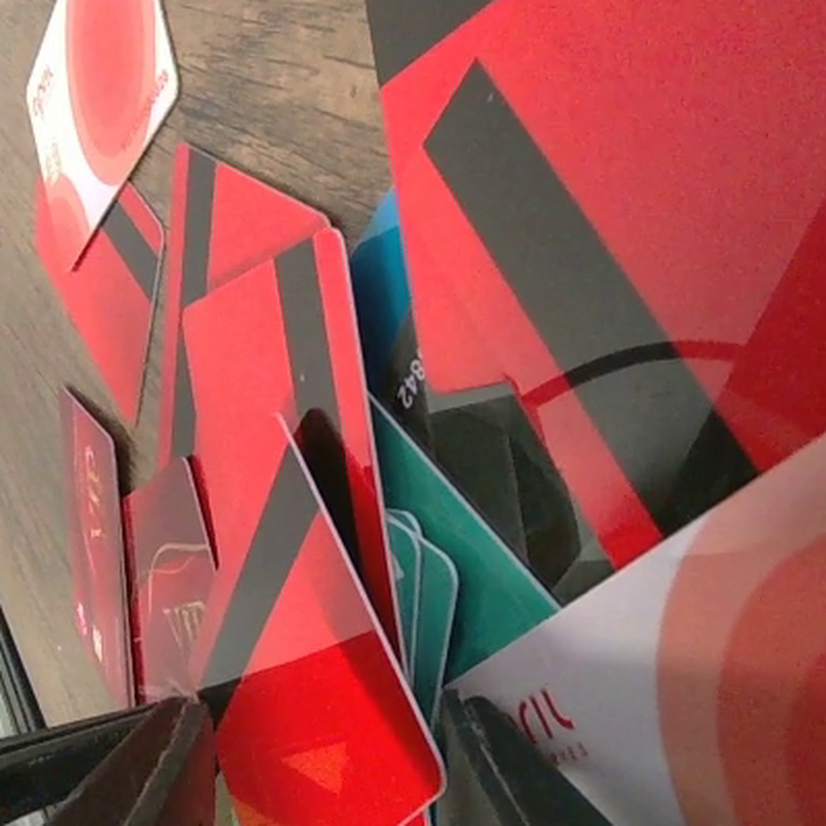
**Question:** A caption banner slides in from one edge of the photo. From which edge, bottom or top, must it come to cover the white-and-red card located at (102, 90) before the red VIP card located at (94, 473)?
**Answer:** Top.

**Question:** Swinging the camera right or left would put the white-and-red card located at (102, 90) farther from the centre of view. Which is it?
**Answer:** Right.

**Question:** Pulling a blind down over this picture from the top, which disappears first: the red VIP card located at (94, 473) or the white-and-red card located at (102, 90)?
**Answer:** The white-and-red card.

